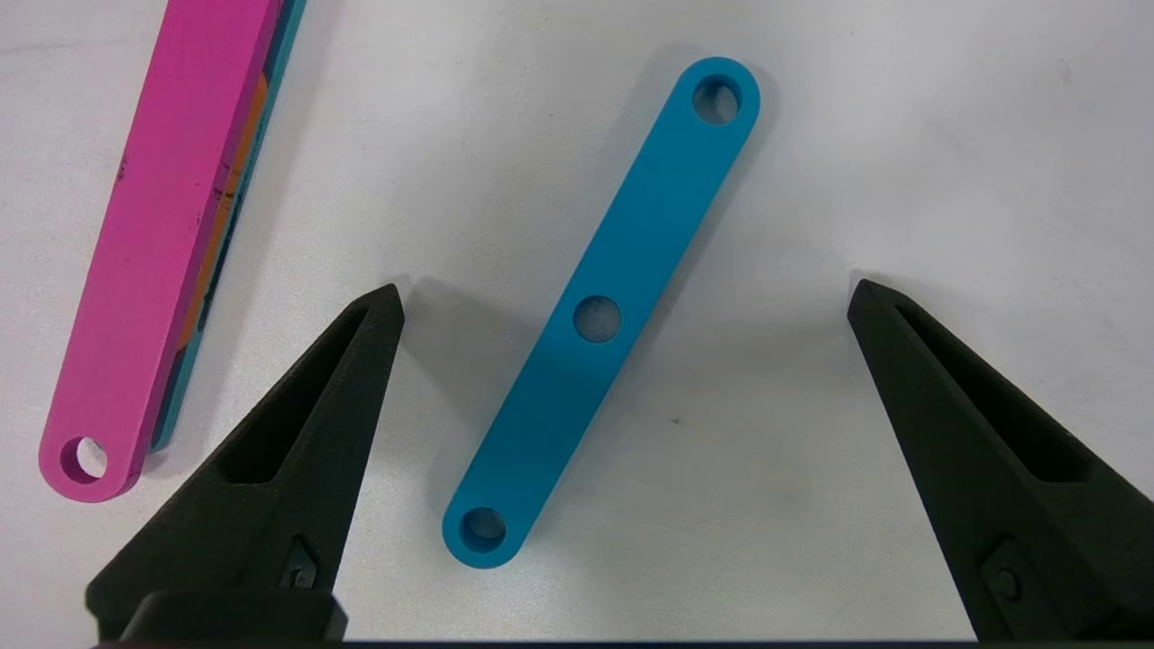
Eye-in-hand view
I'm about to grab the short blue strip. How wide is it in metres? -> The short blue strip is roughly 0.018 m across.
